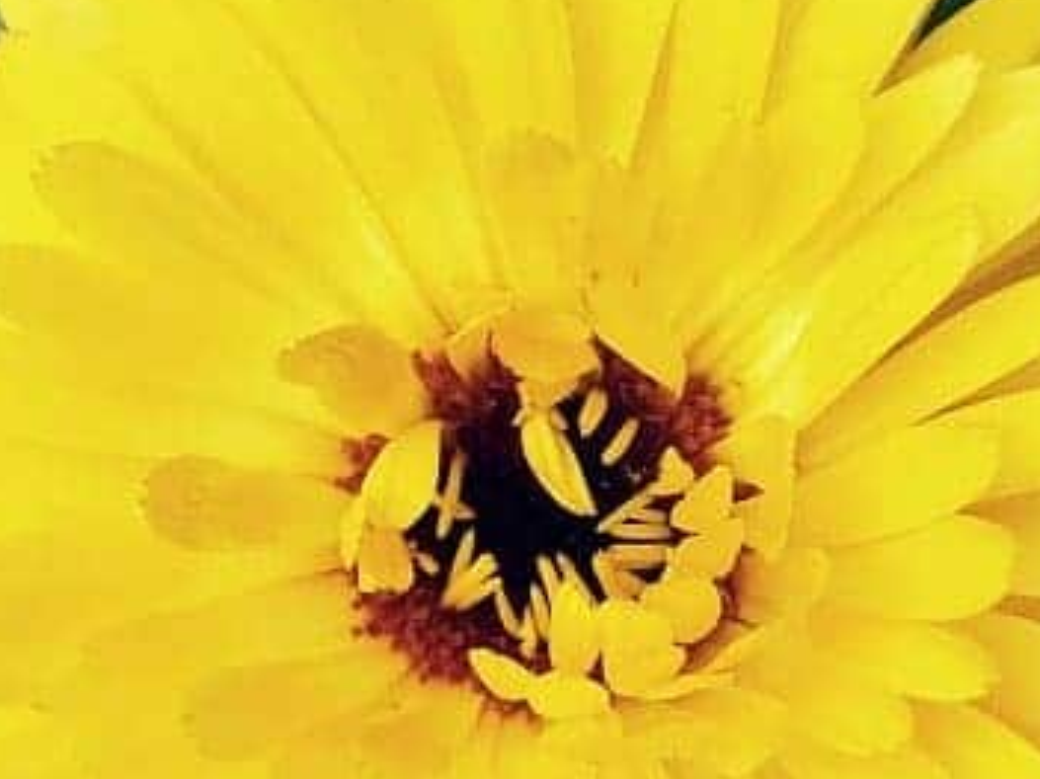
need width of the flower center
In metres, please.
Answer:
0.017 meters.
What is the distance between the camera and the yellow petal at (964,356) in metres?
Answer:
0.165 meters.
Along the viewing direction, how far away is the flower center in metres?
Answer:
0.180 meters.
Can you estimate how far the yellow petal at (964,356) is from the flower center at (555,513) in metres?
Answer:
0.023 meters.
